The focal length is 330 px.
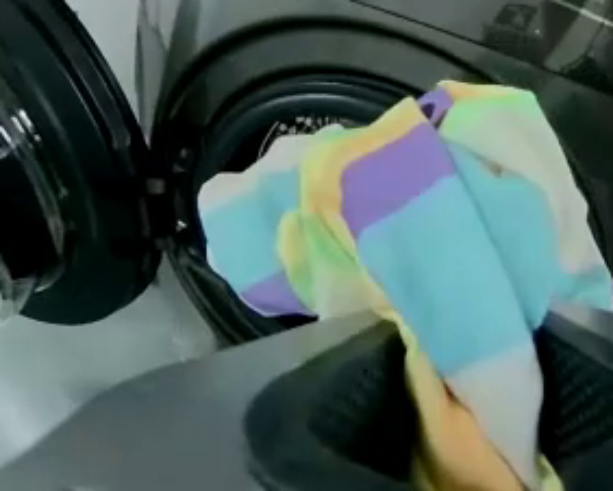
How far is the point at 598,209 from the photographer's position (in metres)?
0.17

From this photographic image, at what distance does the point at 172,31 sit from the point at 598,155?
1.214 ft

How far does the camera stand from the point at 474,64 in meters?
0.16

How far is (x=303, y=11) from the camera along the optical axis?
19.7cm

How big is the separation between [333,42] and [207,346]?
21.88 inches

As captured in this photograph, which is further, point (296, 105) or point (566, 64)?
point (296, 105)

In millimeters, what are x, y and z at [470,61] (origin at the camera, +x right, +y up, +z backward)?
(92, 108, -157)

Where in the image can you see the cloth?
[431,244]

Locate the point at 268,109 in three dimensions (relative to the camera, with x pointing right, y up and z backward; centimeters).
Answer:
(-3.7, 10.9, -27.3)

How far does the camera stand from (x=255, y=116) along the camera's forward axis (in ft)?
0.93

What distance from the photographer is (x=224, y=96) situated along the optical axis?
28.9 cm

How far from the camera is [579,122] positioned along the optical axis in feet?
0.47

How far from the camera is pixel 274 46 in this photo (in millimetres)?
230

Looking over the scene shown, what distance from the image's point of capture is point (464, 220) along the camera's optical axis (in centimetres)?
8.0

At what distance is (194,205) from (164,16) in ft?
0.65
